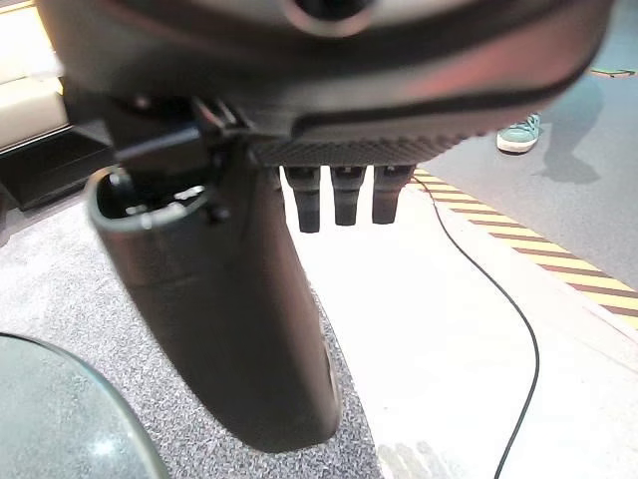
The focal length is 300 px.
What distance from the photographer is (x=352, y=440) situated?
36.8 cm

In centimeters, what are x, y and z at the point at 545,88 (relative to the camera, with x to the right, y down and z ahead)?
(3.8, -2.7, 5.0)

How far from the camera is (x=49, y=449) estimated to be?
130 millimetres

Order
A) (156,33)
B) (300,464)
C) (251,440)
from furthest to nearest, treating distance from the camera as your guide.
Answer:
(300,464)
(251,440)
(156,33)

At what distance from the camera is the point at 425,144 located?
64mm

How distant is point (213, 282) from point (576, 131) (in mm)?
1175

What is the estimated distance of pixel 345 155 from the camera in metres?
0.067

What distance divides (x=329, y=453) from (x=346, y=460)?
2.2 cm

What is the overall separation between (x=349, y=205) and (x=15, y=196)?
1.335m

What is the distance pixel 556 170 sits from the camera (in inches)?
31.02

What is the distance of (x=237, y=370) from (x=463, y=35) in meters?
0.075

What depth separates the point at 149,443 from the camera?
0.427 ft

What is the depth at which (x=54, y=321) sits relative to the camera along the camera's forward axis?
0.639 meters

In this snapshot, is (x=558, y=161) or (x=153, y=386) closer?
(x=153, y=386)

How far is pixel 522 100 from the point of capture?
5.1 cm

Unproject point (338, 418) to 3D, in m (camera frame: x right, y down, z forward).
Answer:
(0.006, 0.055, 0.096)

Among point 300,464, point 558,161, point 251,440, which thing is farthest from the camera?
point 558,161

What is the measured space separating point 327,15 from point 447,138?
3.3cm

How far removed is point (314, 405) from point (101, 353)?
0.635 meters

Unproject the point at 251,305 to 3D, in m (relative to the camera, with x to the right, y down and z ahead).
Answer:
(-0.015, 0.012, 0.064)

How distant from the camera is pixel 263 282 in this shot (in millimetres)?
65

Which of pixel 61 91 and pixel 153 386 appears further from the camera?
pixel 153 386

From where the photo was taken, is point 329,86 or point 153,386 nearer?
point 329,86
